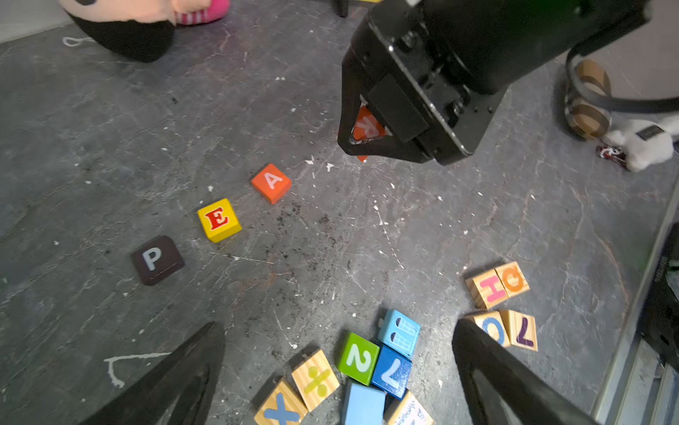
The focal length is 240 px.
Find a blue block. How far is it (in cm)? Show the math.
Position in the image: (399, 332)
Edges: (392, 347), (409, 318)
Size in the image = √((409 - 392)² + (347 - 318)²) = 34 px
Real size ≈ 2.8 cm
Depth = focal length × real size / size in the image = 240 × 2.8 / 34 = 19.8 cm
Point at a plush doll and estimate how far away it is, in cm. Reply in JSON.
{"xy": [131, 27], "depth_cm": 25.0}
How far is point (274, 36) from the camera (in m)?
0.354
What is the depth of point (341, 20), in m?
0.391
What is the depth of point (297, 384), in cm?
19.1
